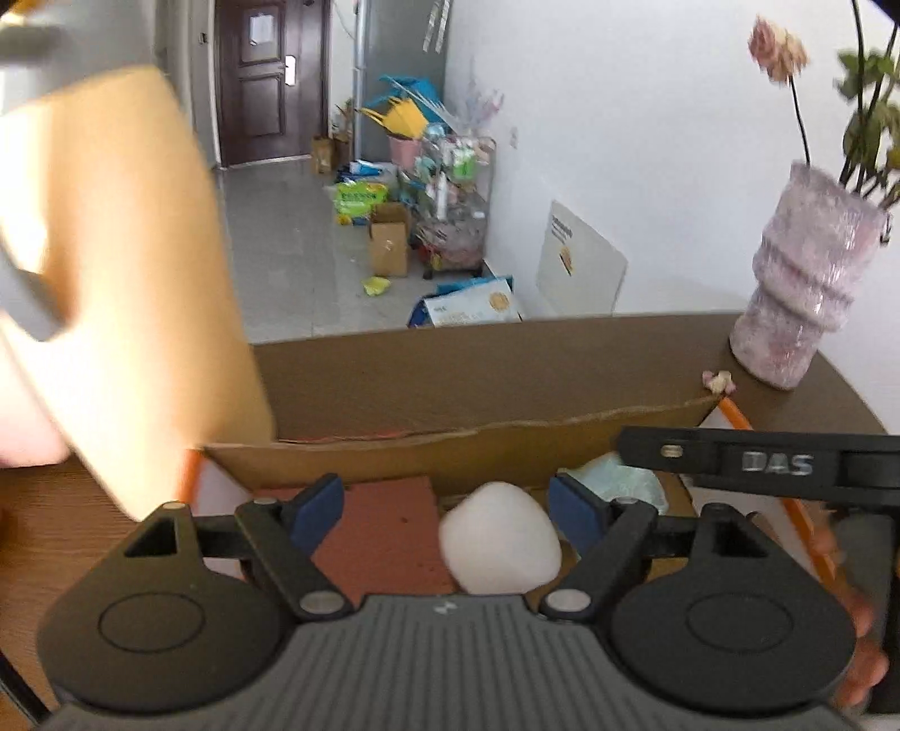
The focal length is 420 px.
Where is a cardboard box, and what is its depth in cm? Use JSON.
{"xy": [392, 219], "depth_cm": 189.0}
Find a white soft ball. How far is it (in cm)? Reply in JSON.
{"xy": [498, 539], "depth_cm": 18.9}
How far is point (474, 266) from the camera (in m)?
1.943
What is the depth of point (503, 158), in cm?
155.2
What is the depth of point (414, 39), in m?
1.942
